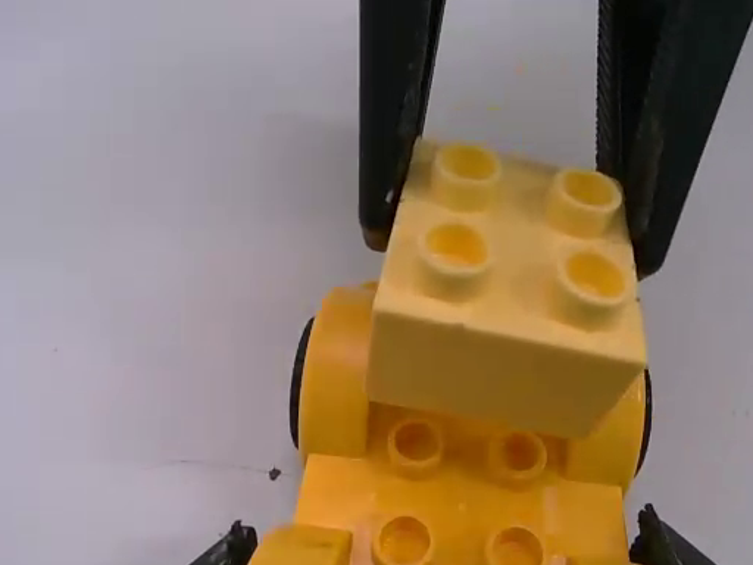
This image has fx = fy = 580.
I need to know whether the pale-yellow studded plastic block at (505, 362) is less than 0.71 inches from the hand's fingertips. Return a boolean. false
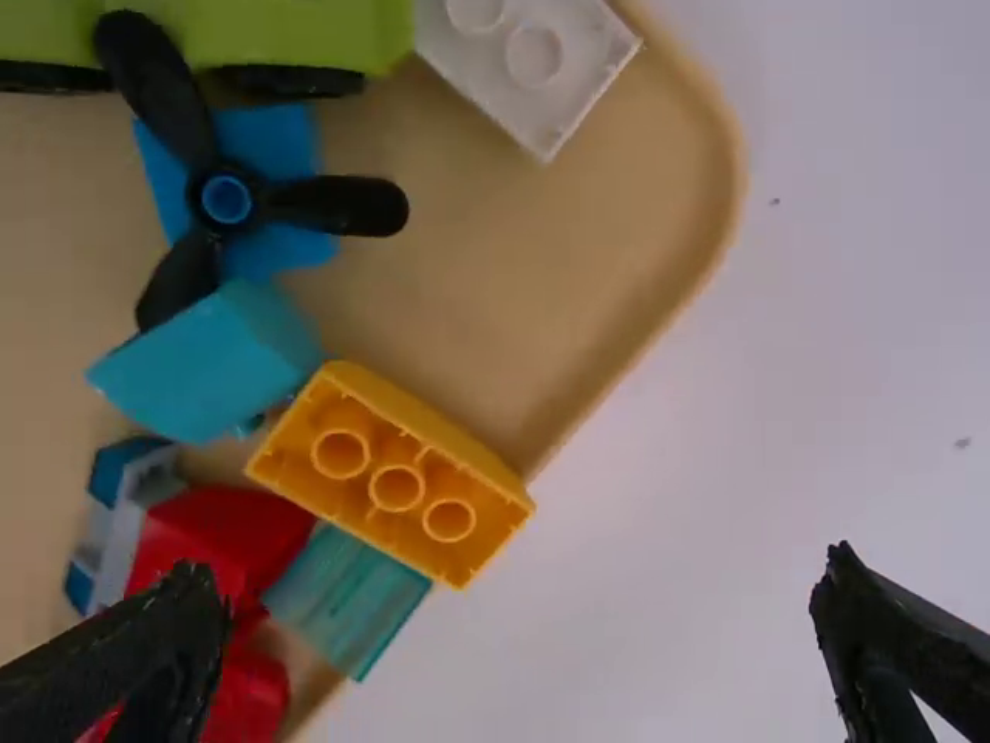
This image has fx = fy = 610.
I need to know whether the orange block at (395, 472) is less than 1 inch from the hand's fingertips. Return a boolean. false
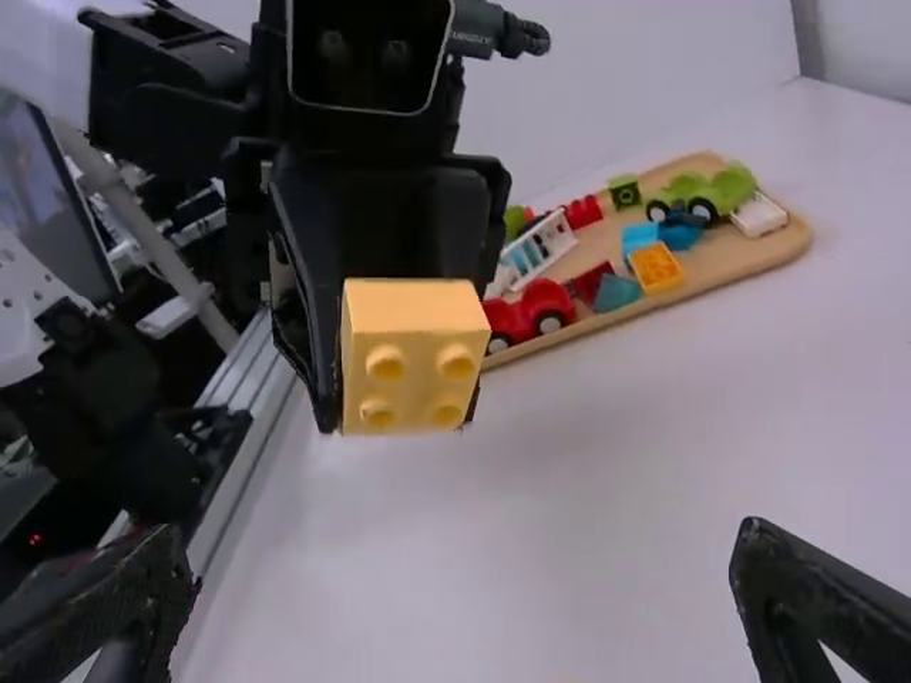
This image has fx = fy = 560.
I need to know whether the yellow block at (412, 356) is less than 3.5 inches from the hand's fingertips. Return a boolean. true
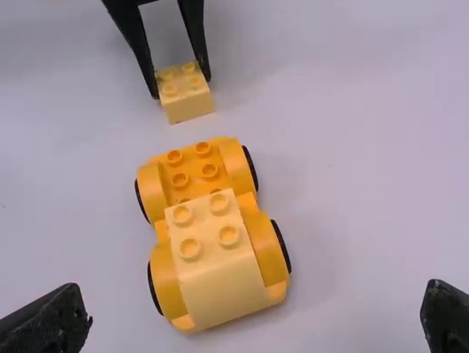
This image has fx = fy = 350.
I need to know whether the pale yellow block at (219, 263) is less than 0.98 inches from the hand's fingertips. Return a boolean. false
